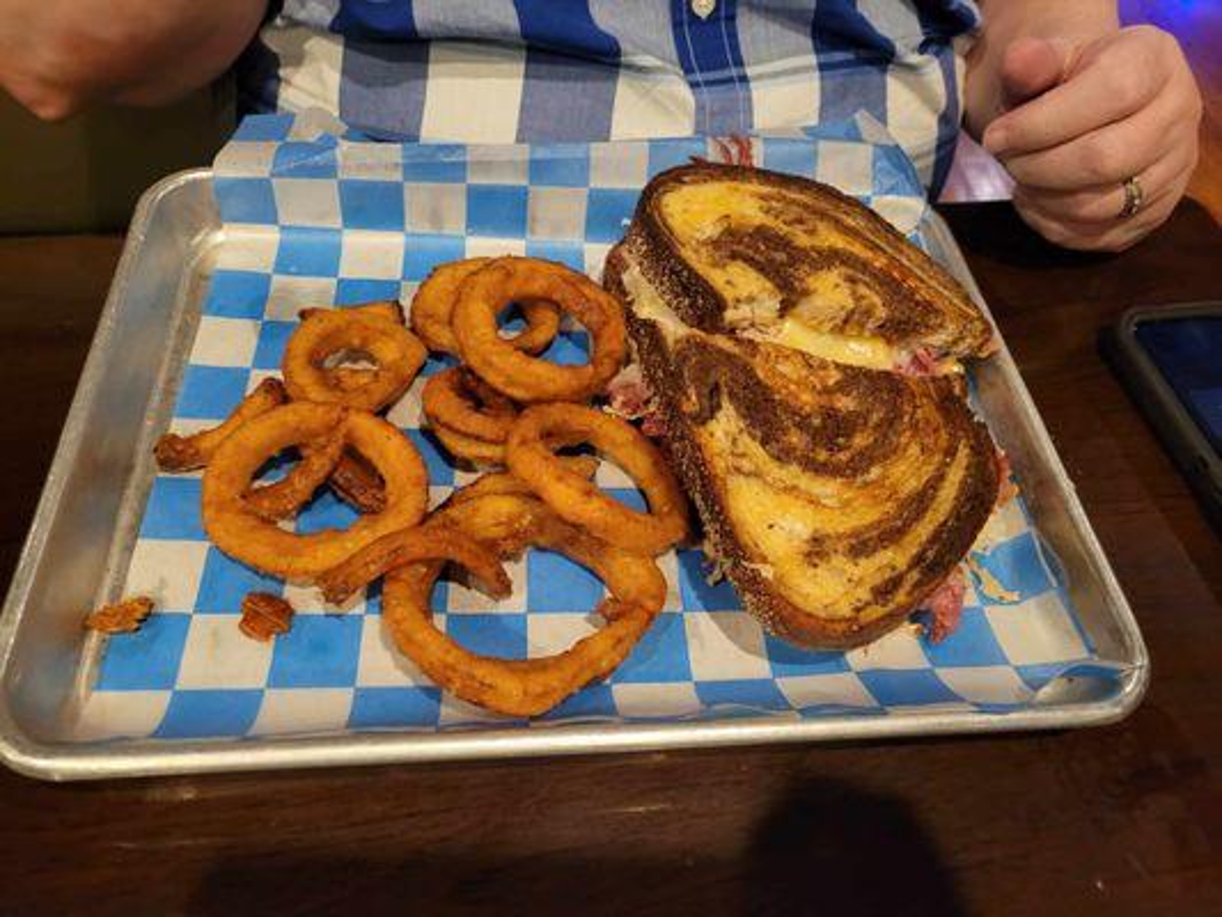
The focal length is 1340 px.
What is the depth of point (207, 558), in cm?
43.5
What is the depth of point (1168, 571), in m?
0.468
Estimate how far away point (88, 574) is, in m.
0.424
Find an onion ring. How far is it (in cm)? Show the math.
Position in the image: (530, 672)
Edge pixels: (395, 643), (663, 594)
Apparent size = √((663 - 395)² + (643 - 594)²) = 272 px
True size ≈ 8.3 cm
Depth = focal length · true size / apparent size = 1340 · 8.3 / 272 = 40.9 cm
